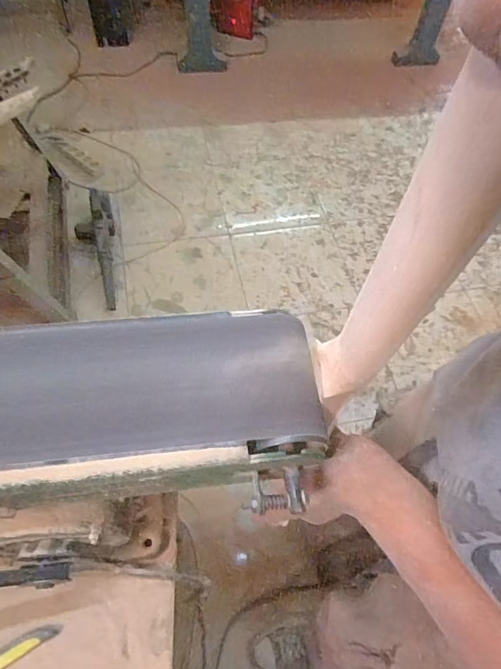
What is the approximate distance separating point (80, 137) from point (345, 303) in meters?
1.273

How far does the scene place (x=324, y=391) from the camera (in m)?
0.338

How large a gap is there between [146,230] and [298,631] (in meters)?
1.330

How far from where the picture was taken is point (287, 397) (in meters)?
0.322

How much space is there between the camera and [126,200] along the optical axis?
171.0 cm

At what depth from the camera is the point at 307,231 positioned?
1.713 metres

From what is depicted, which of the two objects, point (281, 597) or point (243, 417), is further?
point (281, 597)

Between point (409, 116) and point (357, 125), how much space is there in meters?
0.290

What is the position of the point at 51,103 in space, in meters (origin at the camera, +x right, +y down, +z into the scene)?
(-0.839, -0.973, 1.894)

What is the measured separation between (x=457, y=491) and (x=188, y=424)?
0.621ft

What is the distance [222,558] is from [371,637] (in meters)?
0.661

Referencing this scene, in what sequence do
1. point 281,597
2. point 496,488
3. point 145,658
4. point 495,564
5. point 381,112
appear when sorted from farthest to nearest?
point 381,112, point 281,597, point 145,658, point 495,564, point 496,488

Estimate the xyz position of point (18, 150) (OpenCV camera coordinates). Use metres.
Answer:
(-0.794, -0.630, 1.535)

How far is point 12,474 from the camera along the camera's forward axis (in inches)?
11.20

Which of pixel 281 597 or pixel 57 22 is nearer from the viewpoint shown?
pixel 281 597

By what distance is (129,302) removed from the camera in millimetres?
1502

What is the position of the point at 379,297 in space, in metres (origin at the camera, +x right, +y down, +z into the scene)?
(0.070, -0.020, 0.243)

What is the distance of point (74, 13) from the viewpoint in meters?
2.260

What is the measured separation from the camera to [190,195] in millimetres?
1765

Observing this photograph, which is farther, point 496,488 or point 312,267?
point 312,267

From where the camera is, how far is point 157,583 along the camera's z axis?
49.0 centimetres

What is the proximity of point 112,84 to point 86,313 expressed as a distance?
1420 millimetres

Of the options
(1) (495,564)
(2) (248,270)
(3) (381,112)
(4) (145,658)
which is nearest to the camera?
(1) (495,564)
